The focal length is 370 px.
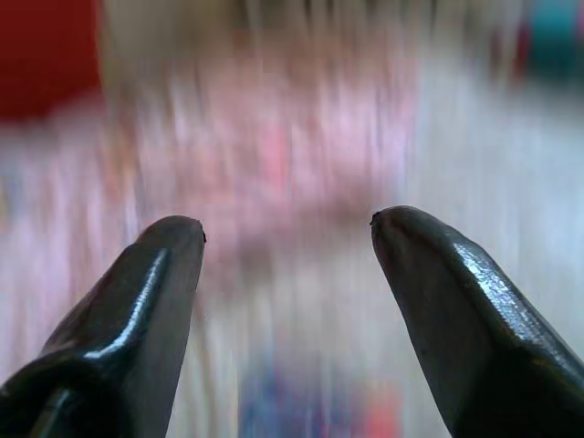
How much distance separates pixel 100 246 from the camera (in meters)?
0.430

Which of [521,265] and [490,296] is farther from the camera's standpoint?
[521,265]

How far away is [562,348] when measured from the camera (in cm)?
5.6

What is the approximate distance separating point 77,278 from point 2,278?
0.215 feet

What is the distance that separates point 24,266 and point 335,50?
2.393ft

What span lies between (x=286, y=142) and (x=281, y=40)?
432mm

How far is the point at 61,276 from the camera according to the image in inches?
15.89

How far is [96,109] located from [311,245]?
0.555 metres

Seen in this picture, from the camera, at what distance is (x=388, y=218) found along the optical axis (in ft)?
0.314

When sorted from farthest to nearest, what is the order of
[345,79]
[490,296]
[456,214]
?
[345,79]
[456,214]
[490,296]

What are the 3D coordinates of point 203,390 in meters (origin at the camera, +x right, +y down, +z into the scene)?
(-0.084, 0.169, 0.351)

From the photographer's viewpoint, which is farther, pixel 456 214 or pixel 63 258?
pixel 456 214

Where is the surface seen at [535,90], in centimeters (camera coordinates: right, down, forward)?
(50.3, -25.5, 74.2)

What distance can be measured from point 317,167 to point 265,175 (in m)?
0.078

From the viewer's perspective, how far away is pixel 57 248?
0.424 m

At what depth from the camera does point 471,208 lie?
20.08 inches

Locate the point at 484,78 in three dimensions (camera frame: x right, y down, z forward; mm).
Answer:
(415, -290, 771)

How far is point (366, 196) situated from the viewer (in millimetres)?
529

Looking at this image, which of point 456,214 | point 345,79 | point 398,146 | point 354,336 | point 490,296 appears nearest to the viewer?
point 490,296

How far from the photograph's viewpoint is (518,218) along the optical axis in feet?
1.617

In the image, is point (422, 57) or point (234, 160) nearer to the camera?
point (234, 160)

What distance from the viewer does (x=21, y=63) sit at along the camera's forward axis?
0.742 meters

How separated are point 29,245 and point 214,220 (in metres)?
0.207
